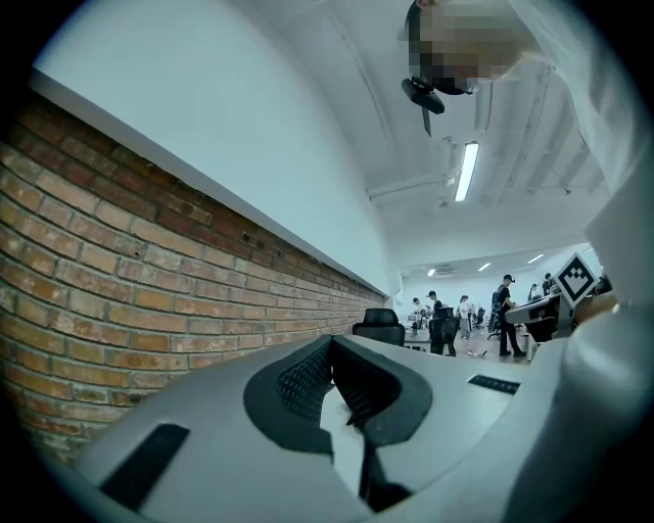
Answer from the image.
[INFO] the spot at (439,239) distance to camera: 2.91 metres
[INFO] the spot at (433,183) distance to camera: 1.75 metres
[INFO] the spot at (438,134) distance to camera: 1.08 metres
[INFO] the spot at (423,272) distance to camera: 4.50 metres
